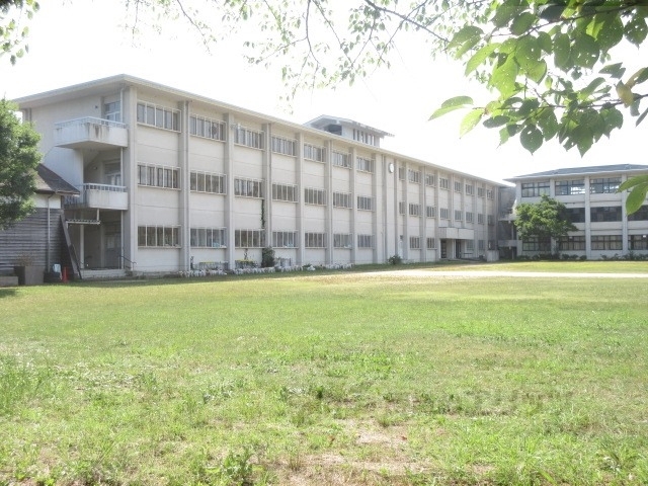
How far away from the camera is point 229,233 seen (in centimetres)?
4412

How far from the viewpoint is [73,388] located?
6.87m

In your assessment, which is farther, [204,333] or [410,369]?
[204,333]

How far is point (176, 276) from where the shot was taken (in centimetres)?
3866

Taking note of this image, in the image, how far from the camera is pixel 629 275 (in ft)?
117

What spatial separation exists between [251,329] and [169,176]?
97.9 feet

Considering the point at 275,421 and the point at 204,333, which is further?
the point at 204,333

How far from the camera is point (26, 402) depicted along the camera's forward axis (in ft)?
20.3

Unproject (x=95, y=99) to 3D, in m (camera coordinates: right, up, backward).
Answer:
(-14.30, 8.98, -38.66)

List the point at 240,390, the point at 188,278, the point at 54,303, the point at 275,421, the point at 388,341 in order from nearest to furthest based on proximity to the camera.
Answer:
the point at 275,421, the point at 240,390, the point at 388,341, the point at 54,303, the point at 188,278

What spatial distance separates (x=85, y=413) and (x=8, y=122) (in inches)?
983

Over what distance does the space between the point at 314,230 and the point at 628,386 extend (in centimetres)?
4736

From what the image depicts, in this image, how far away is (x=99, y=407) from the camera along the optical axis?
19.4 ft

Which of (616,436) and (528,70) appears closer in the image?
(528,70)

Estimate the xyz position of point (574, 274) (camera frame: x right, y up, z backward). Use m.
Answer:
(15.78, -2.01, -38.84)

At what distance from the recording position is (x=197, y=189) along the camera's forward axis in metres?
42.1

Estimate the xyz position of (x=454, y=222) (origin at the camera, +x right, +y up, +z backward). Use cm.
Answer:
(1663, 265, -7888)

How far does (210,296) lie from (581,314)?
42.9ft

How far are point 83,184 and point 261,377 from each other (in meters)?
31.9

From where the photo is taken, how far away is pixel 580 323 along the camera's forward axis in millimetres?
12859

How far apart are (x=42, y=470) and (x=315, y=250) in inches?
1952

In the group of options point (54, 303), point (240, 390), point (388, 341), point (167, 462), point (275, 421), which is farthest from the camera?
point (54, 303)

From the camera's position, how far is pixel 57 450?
183 inches
